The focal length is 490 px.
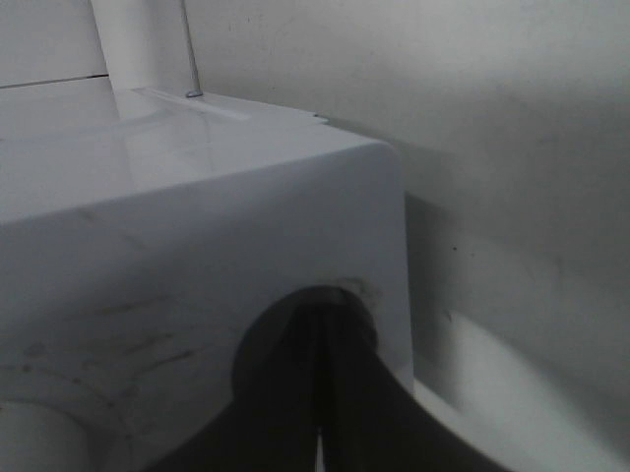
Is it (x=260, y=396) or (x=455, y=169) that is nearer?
(x=260, y=396)

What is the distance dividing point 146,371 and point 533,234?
8.2 cm

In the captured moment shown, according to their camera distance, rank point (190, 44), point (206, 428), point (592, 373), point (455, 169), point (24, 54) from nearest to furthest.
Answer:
point (206, 428), point (592, 373), point (455, 169), point (190, 44), point (24, 54)

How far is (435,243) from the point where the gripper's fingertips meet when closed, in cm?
4.3

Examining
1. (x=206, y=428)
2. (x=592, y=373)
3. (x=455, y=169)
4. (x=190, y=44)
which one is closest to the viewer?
(x=206, y=428)

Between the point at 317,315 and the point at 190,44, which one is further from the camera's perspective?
the point at 190,44

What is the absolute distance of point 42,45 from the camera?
28.11 inches

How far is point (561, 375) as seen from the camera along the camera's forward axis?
0.11 meters

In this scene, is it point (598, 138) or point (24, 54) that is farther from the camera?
point (24, 54)

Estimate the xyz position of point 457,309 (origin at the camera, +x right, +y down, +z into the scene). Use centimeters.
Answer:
(3.8, 2.5, 13.3)

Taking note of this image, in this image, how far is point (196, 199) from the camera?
0.09m

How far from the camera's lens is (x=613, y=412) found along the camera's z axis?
3.80 inches

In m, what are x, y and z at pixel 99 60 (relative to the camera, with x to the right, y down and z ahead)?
(-0.319, -0.234, 0.737)

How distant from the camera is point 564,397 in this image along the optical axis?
10.7cm

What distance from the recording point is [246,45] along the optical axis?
0.23 m

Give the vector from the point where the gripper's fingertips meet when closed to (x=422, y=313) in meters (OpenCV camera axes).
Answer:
(0.032, -0.002, 0.029)

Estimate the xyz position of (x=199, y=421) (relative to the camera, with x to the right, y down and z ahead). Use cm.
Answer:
(-2.3, 4.1, 10.0)

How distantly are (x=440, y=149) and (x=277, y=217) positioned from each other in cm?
5.0

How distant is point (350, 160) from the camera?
10.3 cm

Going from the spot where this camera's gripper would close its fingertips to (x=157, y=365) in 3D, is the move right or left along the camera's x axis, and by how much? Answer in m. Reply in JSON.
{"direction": "left", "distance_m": 0.030}

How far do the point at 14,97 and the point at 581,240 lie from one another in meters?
0.80

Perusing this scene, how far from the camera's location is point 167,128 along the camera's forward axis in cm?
15.8

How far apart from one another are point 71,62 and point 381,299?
2.489 feet

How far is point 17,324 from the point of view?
8.1 cm

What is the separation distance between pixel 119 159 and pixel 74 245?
0.04 meters

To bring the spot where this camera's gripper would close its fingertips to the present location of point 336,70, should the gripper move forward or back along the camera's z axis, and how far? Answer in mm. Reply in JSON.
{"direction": "forward", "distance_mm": 40}

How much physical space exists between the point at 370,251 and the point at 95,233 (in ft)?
0.19
